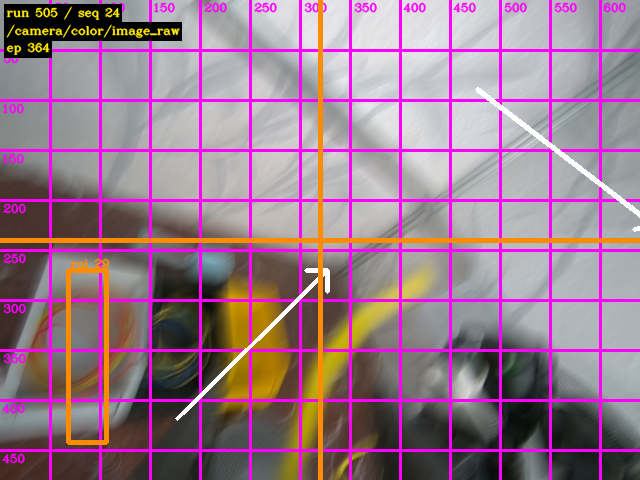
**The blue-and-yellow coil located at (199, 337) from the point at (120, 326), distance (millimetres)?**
145 mm

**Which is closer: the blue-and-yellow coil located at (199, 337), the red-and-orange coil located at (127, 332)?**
the red-and-orange coil

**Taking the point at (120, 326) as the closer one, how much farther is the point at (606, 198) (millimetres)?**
383 mm

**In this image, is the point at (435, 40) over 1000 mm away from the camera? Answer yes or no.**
no

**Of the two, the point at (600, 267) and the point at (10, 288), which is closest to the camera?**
the point at (10, 288)

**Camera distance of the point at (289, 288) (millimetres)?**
750 mm

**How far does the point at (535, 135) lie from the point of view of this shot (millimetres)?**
806 mm

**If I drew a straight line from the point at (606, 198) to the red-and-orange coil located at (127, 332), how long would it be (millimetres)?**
1015 mm

